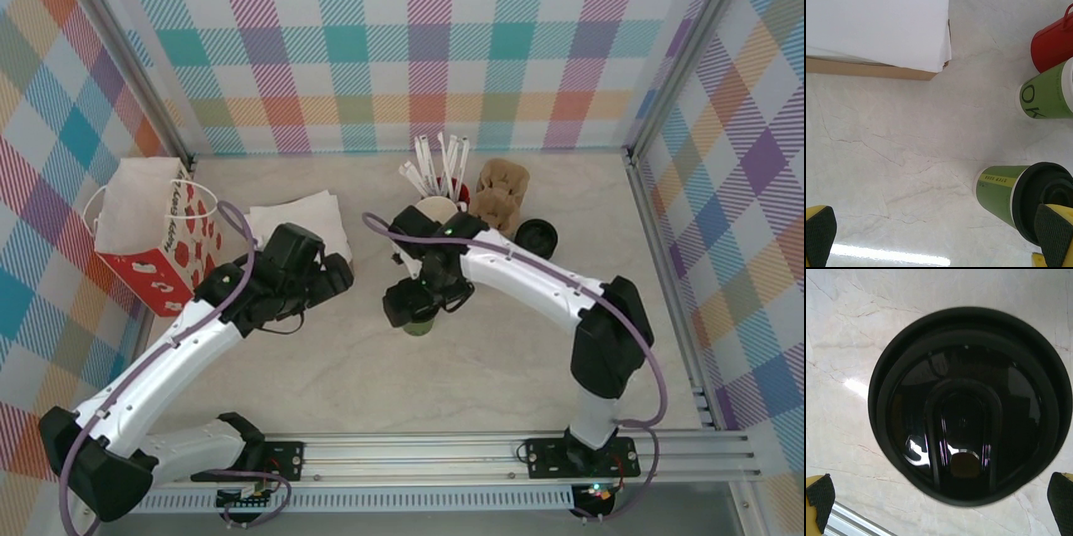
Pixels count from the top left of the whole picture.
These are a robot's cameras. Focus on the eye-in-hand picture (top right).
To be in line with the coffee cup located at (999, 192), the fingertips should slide 76 mm right.
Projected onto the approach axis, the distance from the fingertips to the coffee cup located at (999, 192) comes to 130 mm.
